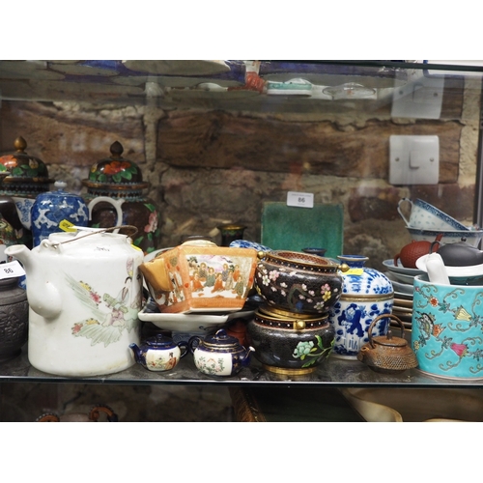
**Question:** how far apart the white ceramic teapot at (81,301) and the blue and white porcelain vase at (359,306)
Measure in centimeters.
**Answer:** 33.8

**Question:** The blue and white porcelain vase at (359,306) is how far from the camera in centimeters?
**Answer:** 106.4

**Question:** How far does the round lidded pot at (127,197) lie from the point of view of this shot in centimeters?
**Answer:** 121.9

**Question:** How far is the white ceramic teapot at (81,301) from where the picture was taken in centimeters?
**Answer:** 99.2

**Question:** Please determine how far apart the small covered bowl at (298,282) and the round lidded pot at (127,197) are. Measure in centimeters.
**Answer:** 33.6

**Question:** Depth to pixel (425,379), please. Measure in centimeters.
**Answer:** 101.7

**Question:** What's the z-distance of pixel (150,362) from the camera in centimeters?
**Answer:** 101.6

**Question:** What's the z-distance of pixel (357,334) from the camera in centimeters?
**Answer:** 106.6

